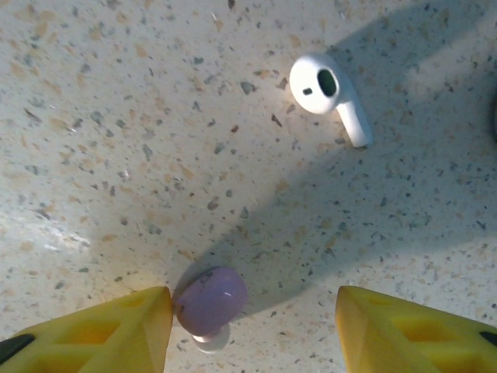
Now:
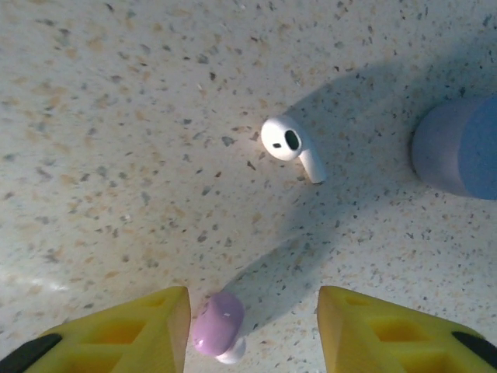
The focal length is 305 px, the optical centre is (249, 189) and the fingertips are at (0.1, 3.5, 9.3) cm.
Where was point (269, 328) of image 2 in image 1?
[290, 319]
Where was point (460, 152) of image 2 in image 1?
out of view
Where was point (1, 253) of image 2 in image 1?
out of view
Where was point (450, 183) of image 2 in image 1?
out of view
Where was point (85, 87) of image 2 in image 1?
[76, 13]
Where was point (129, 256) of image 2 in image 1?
[128, 219]
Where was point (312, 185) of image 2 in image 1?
[354, 150]
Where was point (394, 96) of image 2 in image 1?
[477, 37]
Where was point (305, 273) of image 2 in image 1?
[338, 259]
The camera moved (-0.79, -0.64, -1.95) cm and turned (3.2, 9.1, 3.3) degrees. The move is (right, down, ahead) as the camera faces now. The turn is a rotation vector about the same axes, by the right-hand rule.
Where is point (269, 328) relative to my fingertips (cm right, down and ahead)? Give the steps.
Match in image 1: (290, 319)
Lens distortion: small
Corrected for the turn = (290, 319) rotated by (-3.2, -9.1, -3.3) degrees = (250, 337)
Parallax in x = 250 - 269 = -19 px
Pixels from centre = 250 - 249 = 1 px
Depth = (focal length * move right - pixels from centre * move ahead) / parallax = (305 * (-0.79) - 1 * (-1.95)) / (-19) = (-240.95 - (-1.95)) / (-19) = -239 / (-19) = 12.6 cm
Right of the camera = (x - centre x) * depth / focal length = (269 - 249) * 12.6 / 305 = 0.8 cm
Down from the camera = (y - centre y) * depth / focal length = (328 - 189) * 12.6 / 305 = 5.7 cm
From the fingertips = (right, down, depth) - fingertips = (0.8, 5.7, 12.6) - (0.1, 3.5, 9.3) = (0.7, 2.2, 3.3) cm
Between the fingers? no
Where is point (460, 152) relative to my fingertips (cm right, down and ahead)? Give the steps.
Match in image 1: out of view, so can't triangulate
Estimated depth: about 10.7 cm
Right of the camera = (x - centre x) * depth / focal length = (460 - 249) * 10.7 / 305 = 7.4 cm
Down from the camera = (y - centre y) * depth / focal length = (152 - 189) * 10.7 / 305 = -1.3 cm
From the fingertips = (right, down, depth) - fingertips = (7.4, -1.3, 10.7) - (0.1, 3.5, 9.3) = (7.3, -4.8, 1.4) cm
Between the fingers? no
